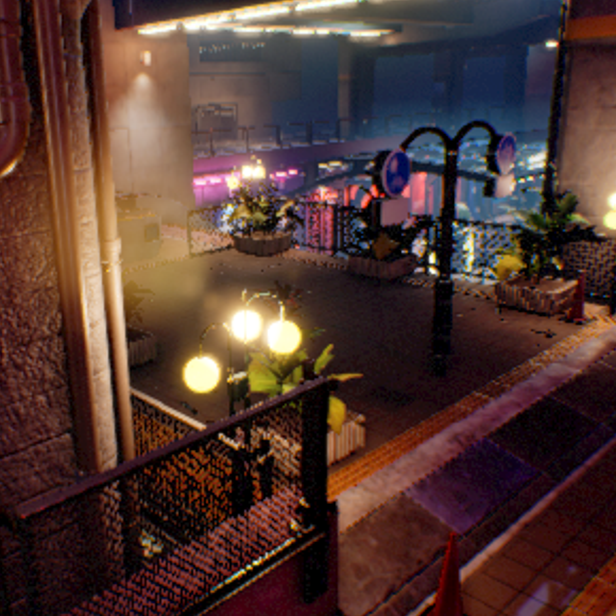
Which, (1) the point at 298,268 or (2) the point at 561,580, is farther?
(1) the point at 298,268

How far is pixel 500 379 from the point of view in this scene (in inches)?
389

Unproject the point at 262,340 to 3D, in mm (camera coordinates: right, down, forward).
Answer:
(-824, 523, 11188)

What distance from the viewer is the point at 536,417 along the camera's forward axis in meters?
8.78

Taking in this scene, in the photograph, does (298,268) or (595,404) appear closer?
(595,404)

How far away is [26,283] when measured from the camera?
4.53m

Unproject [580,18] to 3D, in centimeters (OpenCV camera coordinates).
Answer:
(471, -518, 1289)

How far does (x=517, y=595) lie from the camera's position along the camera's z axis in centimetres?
602

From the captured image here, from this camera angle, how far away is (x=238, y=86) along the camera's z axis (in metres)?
60.9

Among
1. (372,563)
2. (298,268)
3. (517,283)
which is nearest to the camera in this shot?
(372,563)

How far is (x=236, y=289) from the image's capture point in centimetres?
1406

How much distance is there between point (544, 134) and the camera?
44.1 m

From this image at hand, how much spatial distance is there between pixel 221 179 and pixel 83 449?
98.4 ft

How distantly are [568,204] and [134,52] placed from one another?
1735cm

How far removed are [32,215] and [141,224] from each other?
1216cm

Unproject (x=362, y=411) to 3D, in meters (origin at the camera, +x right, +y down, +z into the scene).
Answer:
(0.61, 1.29, 8.82)

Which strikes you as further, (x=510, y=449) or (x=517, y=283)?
(x=517, y=283)

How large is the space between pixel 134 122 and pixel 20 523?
23521mm

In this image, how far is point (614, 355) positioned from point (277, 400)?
7.97 meters

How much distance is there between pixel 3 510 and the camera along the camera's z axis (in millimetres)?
3114

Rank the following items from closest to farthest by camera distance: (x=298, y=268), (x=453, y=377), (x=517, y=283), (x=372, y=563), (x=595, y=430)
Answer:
(x=372, y=563) < (x=595, y=430) < (x=453, y=377) < (x=517, y=283) < (x=298, y=268)

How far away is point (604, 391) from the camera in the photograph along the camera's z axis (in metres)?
9.69

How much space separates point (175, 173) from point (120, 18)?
6.12m
